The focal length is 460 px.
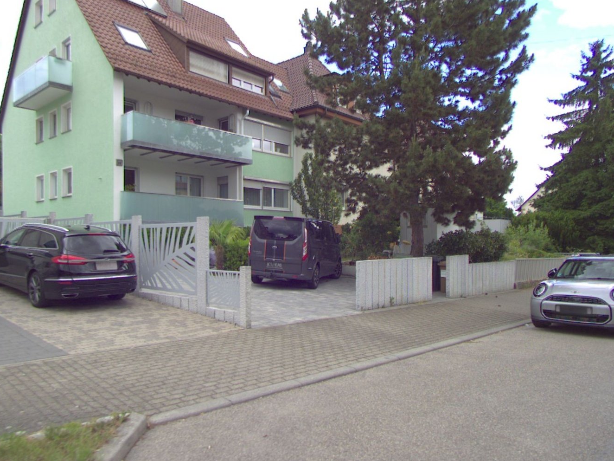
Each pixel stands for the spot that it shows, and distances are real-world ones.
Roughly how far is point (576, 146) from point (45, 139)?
36936 mm

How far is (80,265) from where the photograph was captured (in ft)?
25.4

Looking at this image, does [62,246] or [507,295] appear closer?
[62,246]

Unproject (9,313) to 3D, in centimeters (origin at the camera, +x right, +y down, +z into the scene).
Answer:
(-509, 136, 728)

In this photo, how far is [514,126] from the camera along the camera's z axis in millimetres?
16834

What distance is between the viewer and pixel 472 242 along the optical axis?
49.9 ft

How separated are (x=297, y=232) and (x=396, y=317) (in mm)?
4010

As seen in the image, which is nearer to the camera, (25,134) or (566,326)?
(566,326)

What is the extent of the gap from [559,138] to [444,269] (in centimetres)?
2913

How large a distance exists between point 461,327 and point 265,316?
3.66 m

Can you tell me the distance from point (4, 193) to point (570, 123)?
135 feet

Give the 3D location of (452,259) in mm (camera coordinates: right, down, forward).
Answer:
(4057, 786, 13620)

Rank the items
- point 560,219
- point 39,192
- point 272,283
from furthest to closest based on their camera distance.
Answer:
point 560,219 → point 39,192 → point 272,283

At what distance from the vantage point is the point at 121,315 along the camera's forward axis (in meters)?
7.81

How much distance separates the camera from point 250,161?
20.4 meters

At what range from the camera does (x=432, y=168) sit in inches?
520

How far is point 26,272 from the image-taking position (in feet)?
27.4

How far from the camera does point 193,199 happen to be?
1860 centimetres

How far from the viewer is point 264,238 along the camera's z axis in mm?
12807

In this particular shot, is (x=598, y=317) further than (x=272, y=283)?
No

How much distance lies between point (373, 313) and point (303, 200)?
12666 millimetres

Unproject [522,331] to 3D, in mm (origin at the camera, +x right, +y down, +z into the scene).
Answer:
(3916, 1799, 9005)

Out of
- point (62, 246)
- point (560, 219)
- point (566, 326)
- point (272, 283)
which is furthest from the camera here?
point (560, 219)
